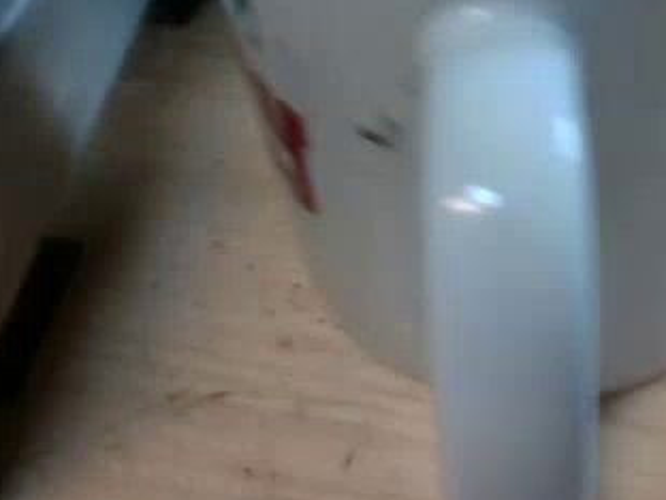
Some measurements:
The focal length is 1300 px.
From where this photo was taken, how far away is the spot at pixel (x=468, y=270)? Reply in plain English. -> 131 mm, roughly.
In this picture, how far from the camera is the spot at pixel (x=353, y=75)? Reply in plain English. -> Close to 160 mm.
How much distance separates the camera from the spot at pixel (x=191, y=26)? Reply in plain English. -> 273 mm.
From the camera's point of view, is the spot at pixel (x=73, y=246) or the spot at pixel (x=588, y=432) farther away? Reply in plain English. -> The spot at pixel (x=73, y=246), it's more distant.
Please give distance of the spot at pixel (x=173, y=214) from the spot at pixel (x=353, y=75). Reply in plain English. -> About 88 mm.
